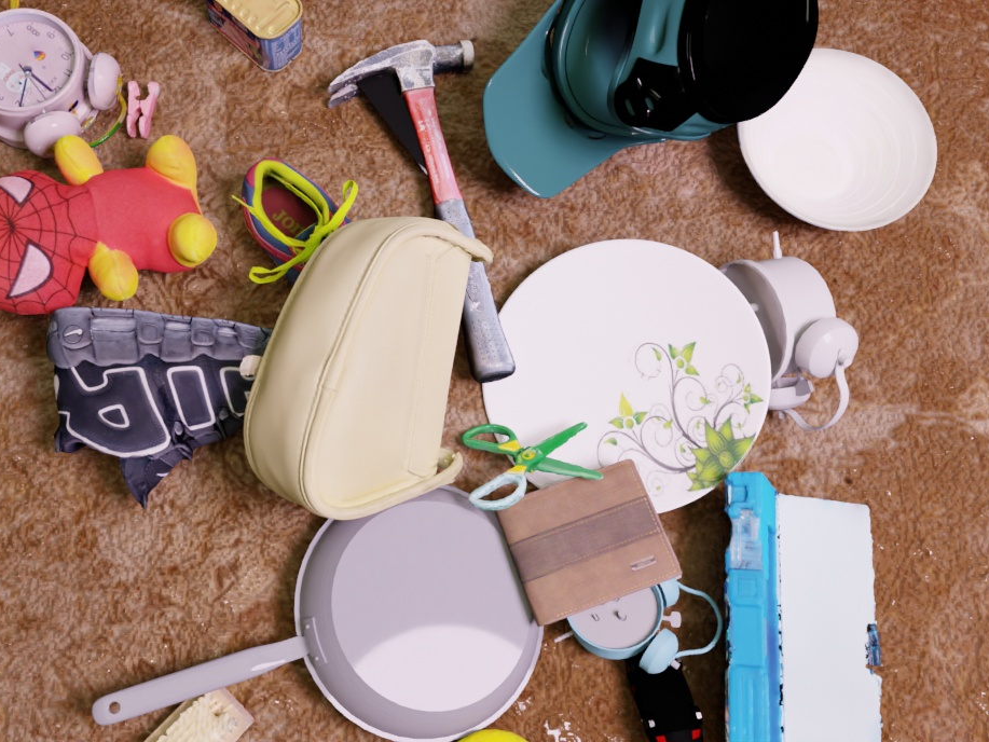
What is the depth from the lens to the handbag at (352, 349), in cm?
74.8
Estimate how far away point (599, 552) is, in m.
0.751
